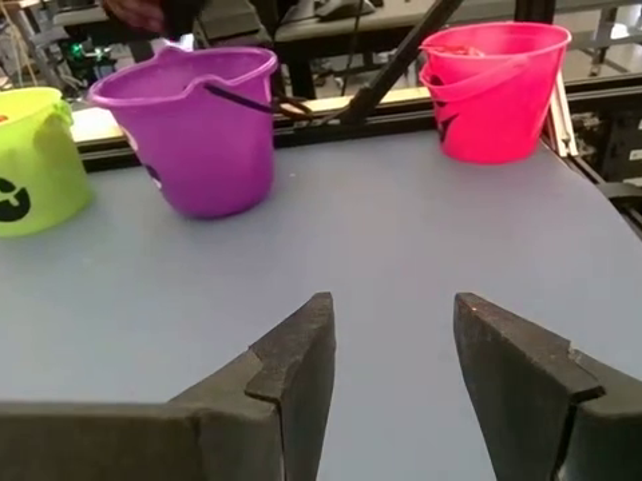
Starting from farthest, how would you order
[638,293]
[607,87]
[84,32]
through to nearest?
[84,32], [607,87], [638,293]

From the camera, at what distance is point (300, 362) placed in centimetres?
7.0

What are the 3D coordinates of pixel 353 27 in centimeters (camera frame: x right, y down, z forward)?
(6.7, -42.7, 86.7)

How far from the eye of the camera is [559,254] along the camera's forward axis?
31.9cm

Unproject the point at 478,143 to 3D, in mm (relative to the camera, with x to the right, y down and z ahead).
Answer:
(165, -101, 443)

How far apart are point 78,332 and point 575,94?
1.966 ft

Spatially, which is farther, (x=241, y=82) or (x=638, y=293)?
(x=241, y=82)

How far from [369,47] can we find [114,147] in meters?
0.546

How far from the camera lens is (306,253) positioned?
373 millimetres

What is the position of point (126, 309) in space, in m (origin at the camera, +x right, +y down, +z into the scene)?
(-0.152, 0.054, 0.350)

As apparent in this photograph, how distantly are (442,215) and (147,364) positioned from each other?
26.5 cm

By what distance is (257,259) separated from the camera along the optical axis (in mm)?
377

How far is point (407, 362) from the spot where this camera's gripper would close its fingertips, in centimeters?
17.0

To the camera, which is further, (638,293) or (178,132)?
(178,132)

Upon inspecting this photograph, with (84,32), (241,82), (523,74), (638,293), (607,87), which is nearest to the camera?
(638,293)

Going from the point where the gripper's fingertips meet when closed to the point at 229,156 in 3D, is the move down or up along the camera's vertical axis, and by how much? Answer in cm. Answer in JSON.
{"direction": "up", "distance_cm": 9.5}

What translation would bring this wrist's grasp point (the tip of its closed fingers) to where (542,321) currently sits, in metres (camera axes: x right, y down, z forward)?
(0.126, 0.033, 0.164)

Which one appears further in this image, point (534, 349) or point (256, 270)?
point (256, 270)

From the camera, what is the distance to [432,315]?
292mm

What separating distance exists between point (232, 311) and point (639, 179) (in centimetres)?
57.3

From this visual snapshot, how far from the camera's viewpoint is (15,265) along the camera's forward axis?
42.9cm

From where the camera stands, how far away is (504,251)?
334 millimetres

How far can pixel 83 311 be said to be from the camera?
356mm

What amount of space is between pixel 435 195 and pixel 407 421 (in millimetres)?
242

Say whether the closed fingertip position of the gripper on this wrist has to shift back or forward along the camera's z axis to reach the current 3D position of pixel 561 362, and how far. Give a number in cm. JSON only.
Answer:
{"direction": "back", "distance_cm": 4.3}

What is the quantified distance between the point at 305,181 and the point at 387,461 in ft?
1.064

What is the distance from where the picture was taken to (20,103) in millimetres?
503
